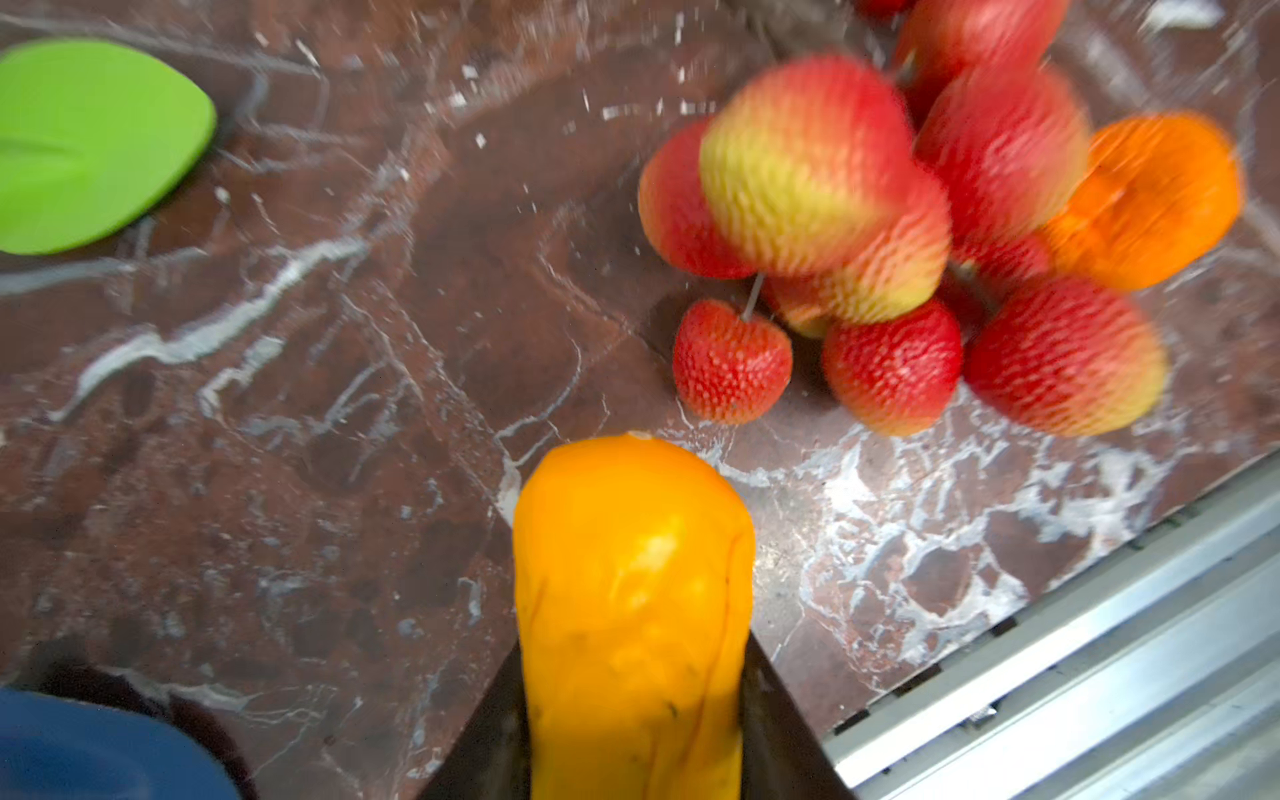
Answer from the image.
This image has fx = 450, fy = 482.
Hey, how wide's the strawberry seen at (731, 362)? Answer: Looks like 1.4 inches.
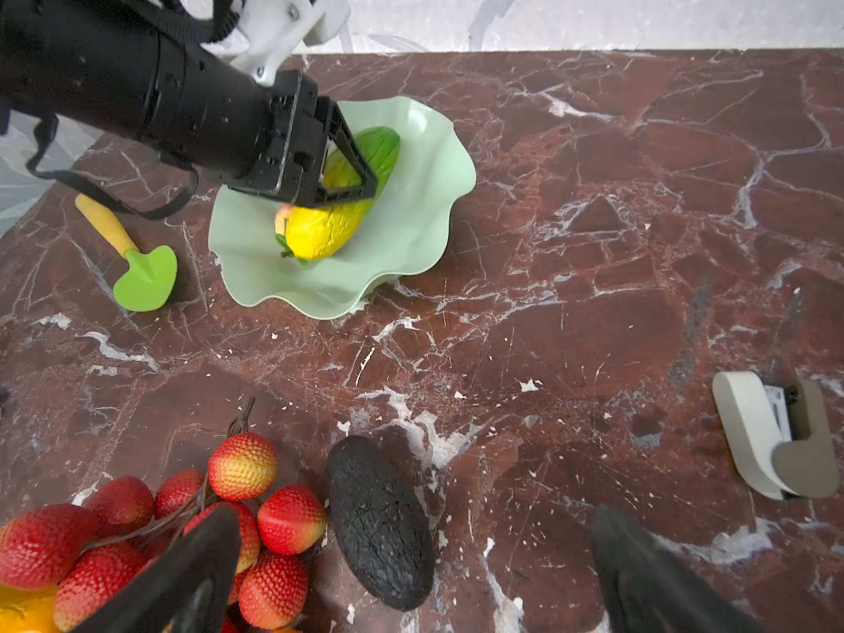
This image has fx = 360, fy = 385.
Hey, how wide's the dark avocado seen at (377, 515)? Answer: Looks like 1.9 inches.
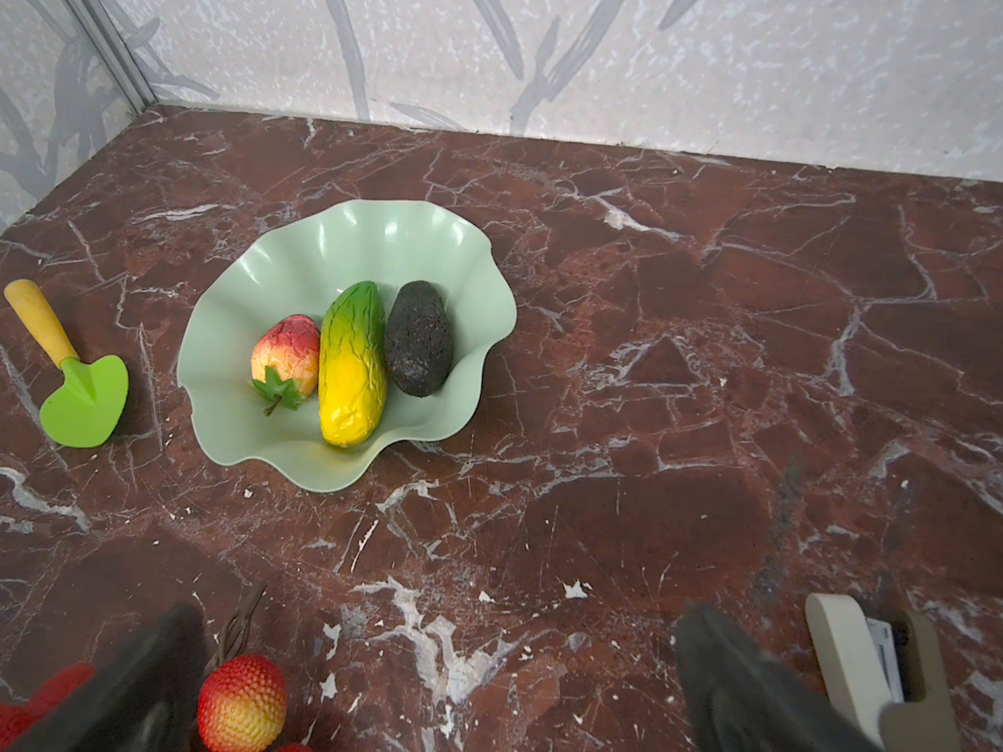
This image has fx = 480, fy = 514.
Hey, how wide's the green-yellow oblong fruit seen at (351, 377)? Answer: Looks like 1.7 inches.
